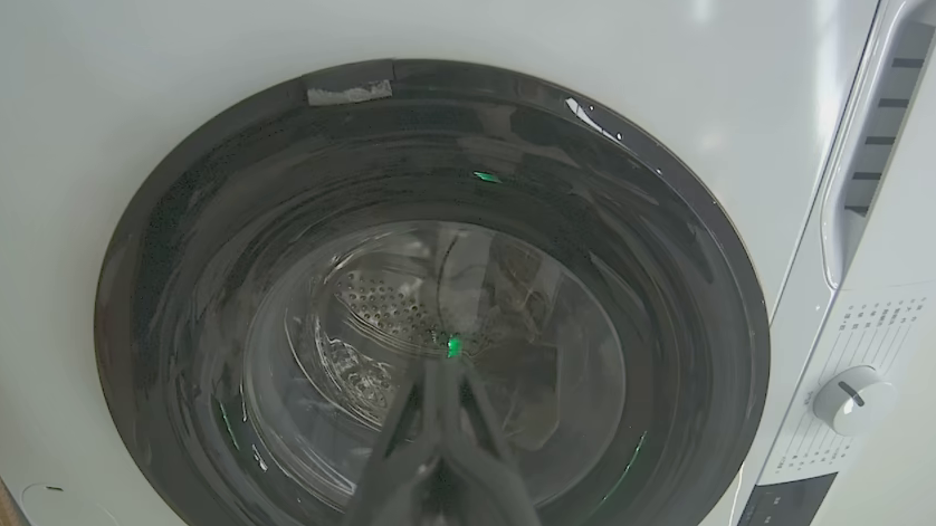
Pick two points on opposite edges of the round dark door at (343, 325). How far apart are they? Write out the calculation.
Real span ≈ 47.7 cm
Opposite edges: (94, 322), (767, 332)
Span in pixels = √((767 − 94)² + (332 − 322)²) = 673 px
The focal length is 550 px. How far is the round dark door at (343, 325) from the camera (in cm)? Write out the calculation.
Depth = focal length × real span / span in pixels = 550 × 47.7 / 673 = 39.0 cm
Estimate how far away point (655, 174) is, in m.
0.322
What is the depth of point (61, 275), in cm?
42.0
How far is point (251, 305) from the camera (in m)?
0.409
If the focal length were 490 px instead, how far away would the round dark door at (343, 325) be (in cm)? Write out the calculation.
Depth = focal length × real span / span in pixels = 490 × 47.7 / 673 = 34.7 cm
